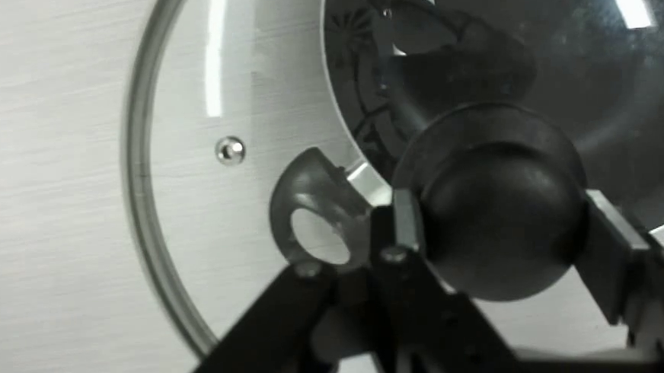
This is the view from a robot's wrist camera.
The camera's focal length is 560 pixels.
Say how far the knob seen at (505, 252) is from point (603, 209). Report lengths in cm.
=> 2.9 cm
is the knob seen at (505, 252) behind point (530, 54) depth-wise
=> No
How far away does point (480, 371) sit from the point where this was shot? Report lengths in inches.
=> 3.3 in
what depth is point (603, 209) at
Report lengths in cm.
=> 14.6 cm
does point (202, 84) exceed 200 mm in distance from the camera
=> Yes
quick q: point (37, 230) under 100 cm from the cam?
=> Yes
